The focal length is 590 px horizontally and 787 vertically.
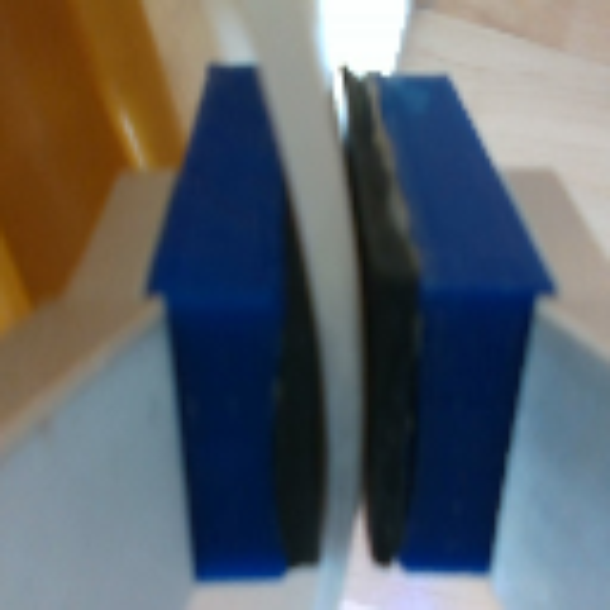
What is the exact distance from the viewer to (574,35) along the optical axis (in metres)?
0.221

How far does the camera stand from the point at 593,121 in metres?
0.232

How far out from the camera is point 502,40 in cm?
22.4

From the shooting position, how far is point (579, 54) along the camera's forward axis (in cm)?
22.3

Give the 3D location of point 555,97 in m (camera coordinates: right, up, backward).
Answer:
(0.096, 0.060, -0.230)

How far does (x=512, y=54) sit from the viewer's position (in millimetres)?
226

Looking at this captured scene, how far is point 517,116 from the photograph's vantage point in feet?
0.767

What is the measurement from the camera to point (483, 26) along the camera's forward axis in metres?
0.226

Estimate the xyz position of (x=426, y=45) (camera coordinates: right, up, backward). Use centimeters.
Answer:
(4.6, 7.4, -22.7)

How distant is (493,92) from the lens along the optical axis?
0.231m

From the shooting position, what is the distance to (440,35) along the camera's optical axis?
0.735 ft
